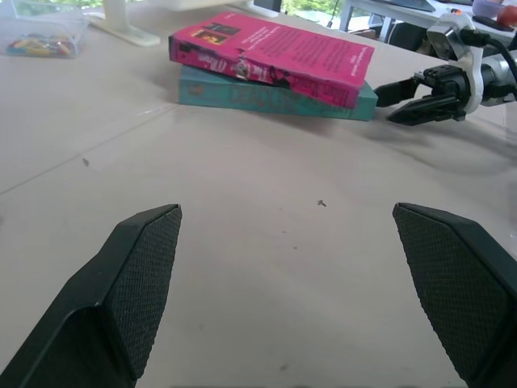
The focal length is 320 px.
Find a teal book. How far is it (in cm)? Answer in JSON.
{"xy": [203, 88], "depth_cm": 35.0}
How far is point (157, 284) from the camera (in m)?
0.080
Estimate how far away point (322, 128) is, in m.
0.360
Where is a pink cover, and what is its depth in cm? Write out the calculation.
Position in the image: (324, 68)
Edge pixels: (178, 32), (363, 78)
Span in pixels = √((363 - 178)² + (78 - 32)²) = 191 px
True span ≈ 22.5 cm
Depth = focal length × true span / span in pixels = 320 × 22.5 / 191 = 37.7 cm
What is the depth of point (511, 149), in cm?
38.7
